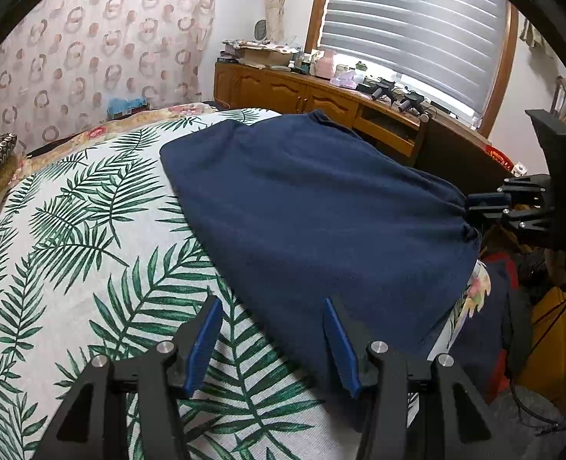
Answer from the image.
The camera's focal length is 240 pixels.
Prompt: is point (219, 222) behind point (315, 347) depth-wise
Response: yes

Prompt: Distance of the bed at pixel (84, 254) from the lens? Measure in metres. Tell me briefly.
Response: Roughly 0.150 metres from the viewpoint.

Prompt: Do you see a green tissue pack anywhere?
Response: no

